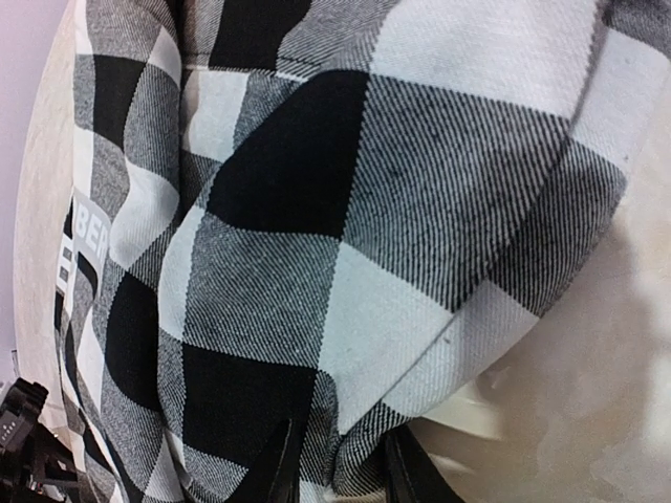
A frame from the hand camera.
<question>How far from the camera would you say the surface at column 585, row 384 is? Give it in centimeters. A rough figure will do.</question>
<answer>About 7 centimeters from the camera.</answer>
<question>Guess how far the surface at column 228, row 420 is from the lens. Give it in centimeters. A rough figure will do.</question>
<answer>9 centimeters, roughly.</answer>
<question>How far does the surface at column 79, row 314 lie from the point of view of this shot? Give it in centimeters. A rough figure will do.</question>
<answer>It's 15 centimeters away.</answer>
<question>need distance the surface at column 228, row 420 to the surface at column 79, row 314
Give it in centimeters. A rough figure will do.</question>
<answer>Close to 11 centimeters.</answer>
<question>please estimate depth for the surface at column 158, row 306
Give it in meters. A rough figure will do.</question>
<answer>Roughly 0.10 meters.</answer>
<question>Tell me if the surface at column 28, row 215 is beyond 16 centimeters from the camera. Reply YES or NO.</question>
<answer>YES</answer>
